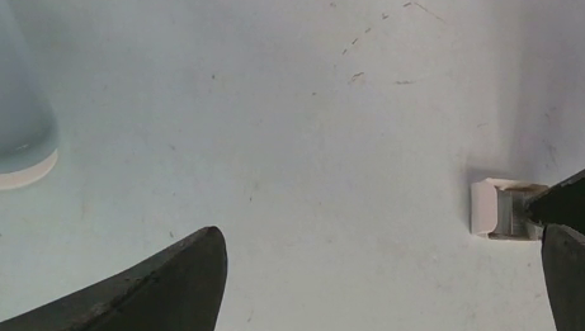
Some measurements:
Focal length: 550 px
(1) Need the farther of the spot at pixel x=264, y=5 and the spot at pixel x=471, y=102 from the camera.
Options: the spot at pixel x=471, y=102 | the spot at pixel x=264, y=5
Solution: the spot at pixel x=471, y=102
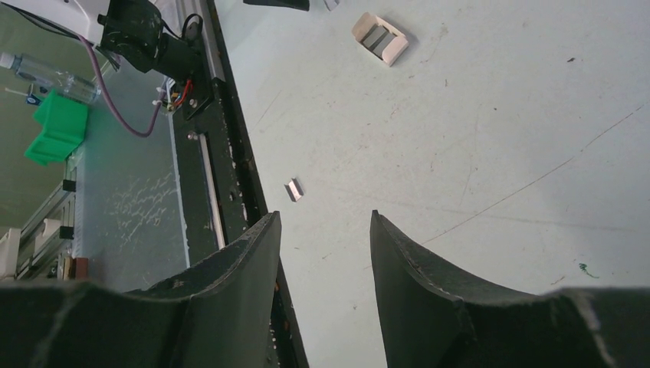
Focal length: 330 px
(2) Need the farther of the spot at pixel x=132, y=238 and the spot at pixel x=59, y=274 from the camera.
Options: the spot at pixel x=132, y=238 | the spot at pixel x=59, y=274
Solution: the spot at pixel x=59, y=274
